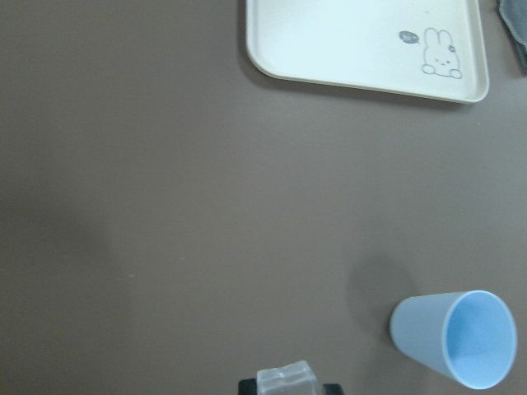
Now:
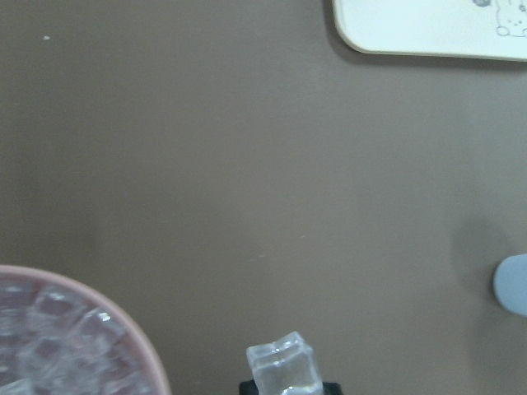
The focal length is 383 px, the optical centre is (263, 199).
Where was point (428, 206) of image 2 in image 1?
[326, 238]
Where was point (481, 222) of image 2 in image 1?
[383, 258]
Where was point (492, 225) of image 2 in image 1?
[395, 262]
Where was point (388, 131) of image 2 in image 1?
[291, 157]
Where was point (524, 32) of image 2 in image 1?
[451, 72]
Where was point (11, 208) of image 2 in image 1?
out of view
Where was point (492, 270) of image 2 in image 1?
[391, 309]
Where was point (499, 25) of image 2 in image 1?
[425, 63]
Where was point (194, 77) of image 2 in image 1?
[86, 86]
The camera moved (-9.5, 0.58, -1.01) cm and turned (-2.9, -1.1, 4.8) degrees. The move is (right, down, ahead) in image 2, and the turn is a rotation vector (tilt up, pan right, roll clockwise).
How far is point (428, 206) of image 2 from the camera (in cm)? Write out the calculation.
Same point in image 1: (326, 238)
Lens distortion: small
Without the rotation = (326, 238) rotated by (2.9, 1.1, -4.8) degrees = (336, 213)
Disparity in x = 336 - 428 = -92 px
Pixels from centre = 336 - 263 = 73 px
Depth = (focal length * move right - pixels from centre * move ahead) / disparity = (383 * (-9.5) - 73 * (-1.01)) / (-92) = (-3638.5 - (-73.73)) / (-92) = -3564.77 / (-92) = 38.7 cm
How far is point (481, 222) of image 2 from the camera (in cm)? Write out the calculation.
Same point in image 1: (383, 258)
Lens distortion: small
Without the rotation = (383, 258) rotated by (2.9, 1.1, -4.8) degrees = (394, 228)
Disparity in x = 394 - 481 = -87 px
Pixels from centre = 394 - 263 = 131 px
Depth = (focal length * move right - pixels from centre * move ahead) / disparity = (383 * (-9.5) - 131 * (-1.01)) / (-87) = (-3638.5 - (-132.31)) / (-87) = -3506.19 / (-87) = 40.3 cm
